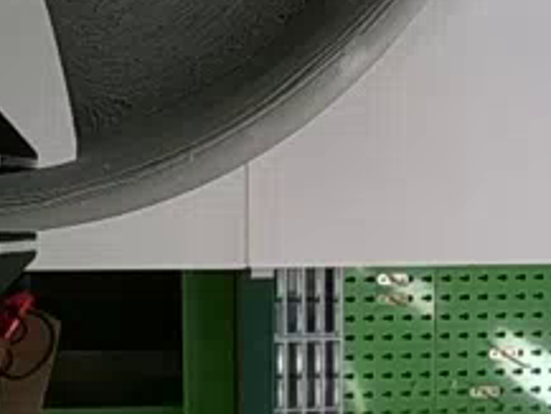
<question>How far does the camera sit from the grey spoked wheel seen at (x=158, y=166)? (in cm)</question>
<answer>12.4</answer>
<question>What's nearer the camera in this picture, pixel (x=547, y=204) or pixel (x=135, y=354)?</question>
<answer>pixel (x=547, y=204)</answer>
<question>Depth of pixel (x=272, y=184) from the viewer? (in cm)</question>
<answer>48.0</answer>
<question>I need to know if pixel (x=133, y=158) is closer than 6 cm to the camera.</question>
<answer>nope</answer>
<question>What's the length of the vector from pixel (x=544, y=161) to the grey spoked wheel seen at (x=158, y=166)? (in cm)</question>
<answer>46.4</answer>
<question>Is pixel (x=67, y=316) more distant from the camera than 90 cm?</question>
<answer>yep</answer>
